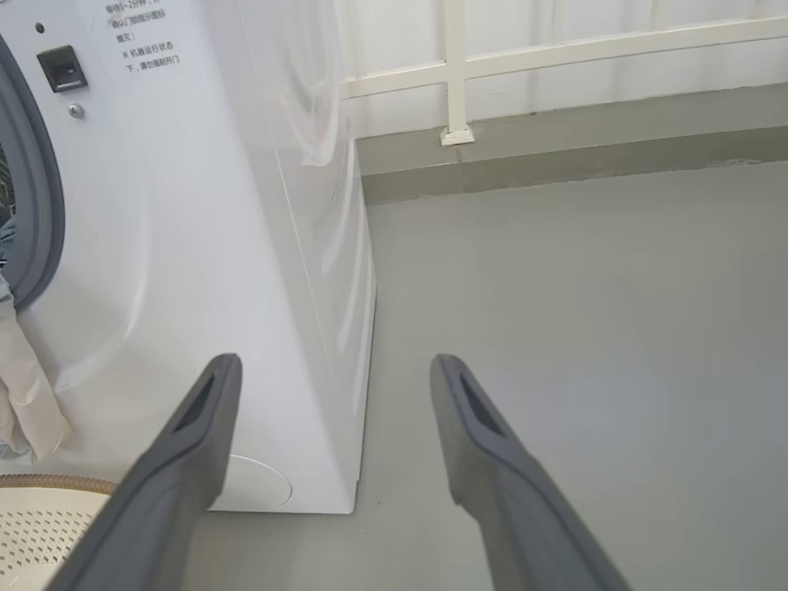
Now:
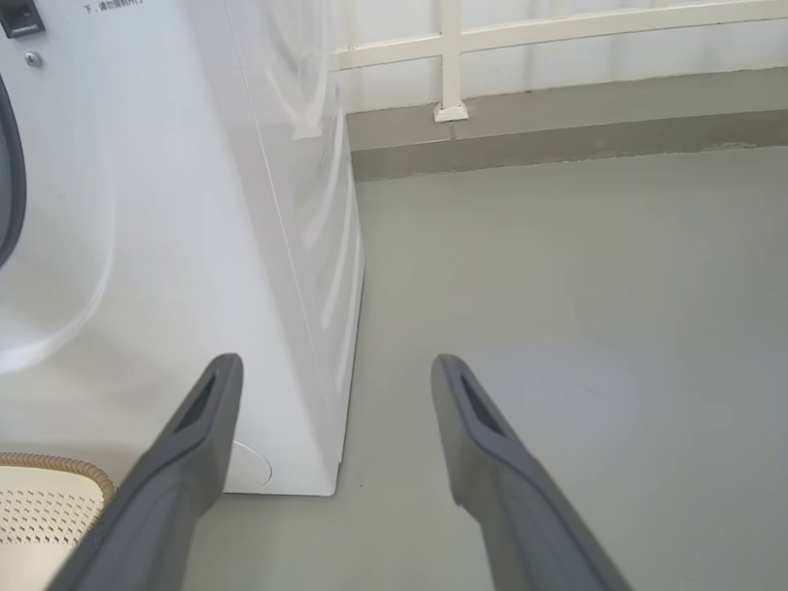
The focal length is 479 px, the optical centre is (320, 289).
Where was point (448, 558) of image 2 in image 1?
[466, 574]
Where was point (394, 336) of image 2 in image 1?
[407, 356]
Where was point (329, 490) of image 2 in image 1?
[348, 508]
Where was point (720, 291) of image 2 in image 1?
[728, 306]
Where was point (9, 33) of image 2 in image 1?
[54, 88]
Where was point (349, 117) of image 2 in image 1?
[358, 142]
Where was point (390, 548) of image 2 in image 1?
[408, 565]
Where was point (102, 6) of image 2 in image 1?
[143, 65]
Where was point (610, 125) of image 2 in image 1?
[614, 145]
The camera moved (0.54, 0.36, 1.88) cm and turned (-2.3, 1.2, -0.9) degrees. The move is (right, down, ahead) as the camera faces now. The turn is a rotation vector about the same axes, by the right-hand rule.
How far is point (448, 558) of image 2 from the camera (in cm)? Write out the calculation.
Match in image 1: (466, 574)
Lens distortion: small
Without the rotation = (466, 574) rotated by (2.3, -1.2, 0.9) degrees = (448, 549)
Shift in y = 549 - 558 = -9 px, too small to triangulate
Depth ~ 40.0 cm
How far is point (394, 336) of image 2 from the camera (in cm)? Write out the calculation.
Match in image 1: (407, 356)
Lens distortion: small
Without the rotation = (407, 356) rotated by (2.3, -1.2, 0.9) degrees = (395, 338)
Shift in y = 338 - 336 = 2 px, too small to triangulate
Depth ~ 61.0 cm
